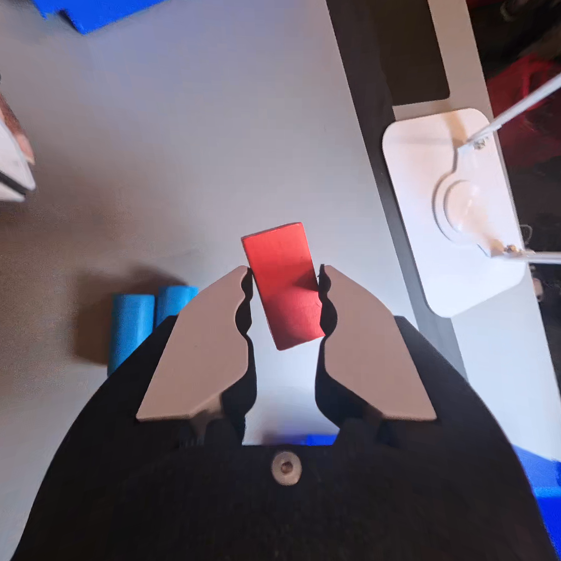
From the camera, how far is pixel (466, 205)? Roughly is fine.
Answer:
30cm
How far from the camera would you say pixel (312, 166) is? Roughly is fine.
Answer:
26cm
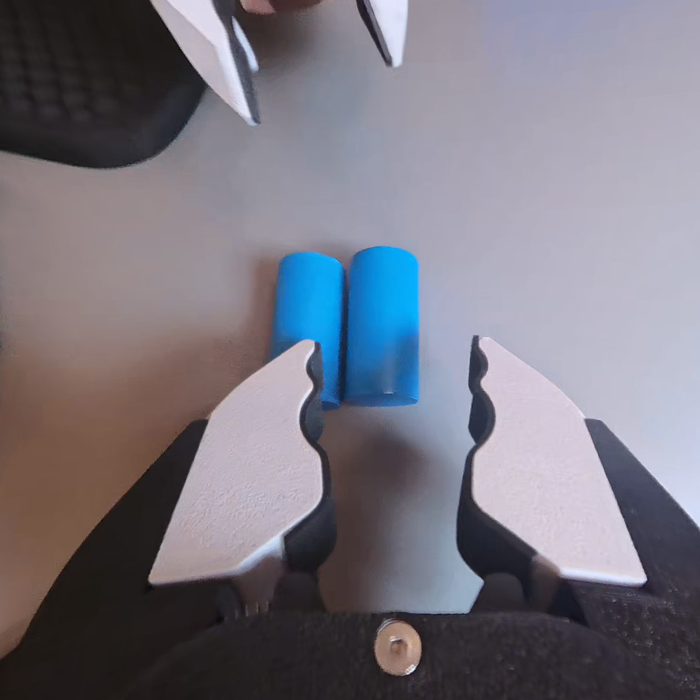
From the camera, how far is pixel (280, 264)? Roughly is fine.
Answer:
17cm
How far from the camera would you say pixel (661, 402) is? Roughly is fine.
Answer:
14cm
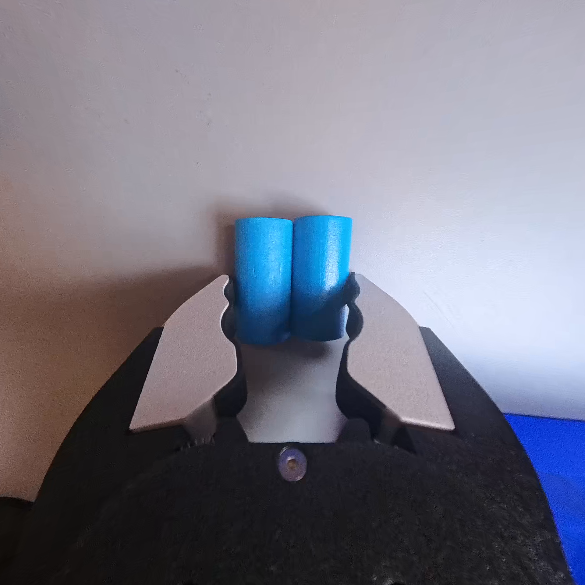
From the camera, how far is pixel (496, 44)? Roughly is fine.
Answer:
12cm
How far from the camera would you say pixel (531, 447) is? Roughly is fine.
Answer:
12cm
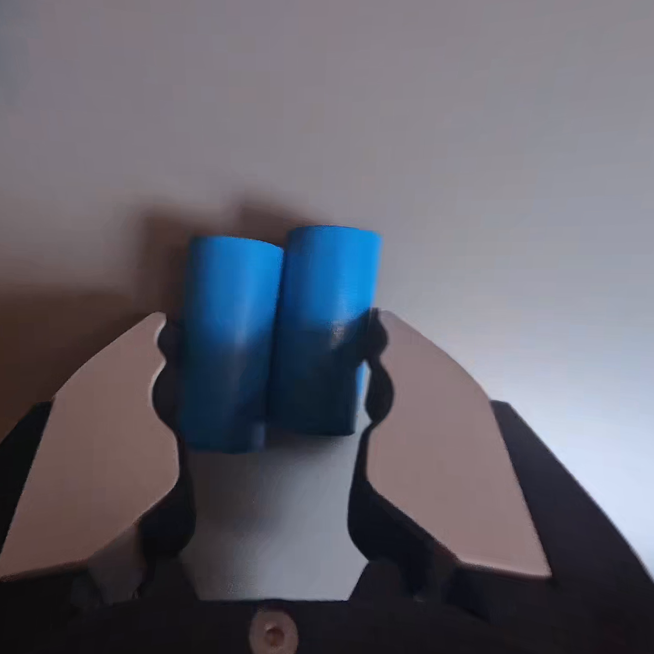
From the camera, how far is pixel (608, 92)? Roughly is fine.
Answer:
17cm
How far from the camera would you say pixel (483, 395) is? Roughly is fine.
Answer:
10cm
